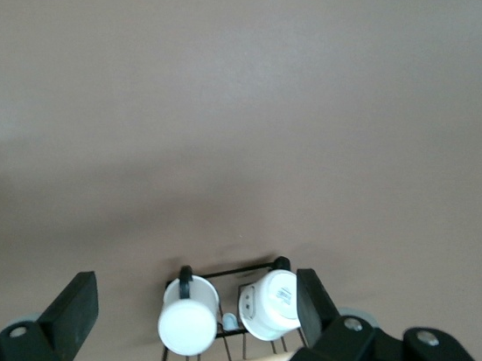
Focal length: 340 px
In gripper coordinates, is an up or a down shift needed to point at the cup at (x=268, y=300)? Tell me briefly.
Shift down.
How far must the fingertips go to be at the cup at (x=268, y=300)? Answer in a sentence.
From the fingertips, the distance to the cup at (x=268, y=300) comes to 37.5 cm.
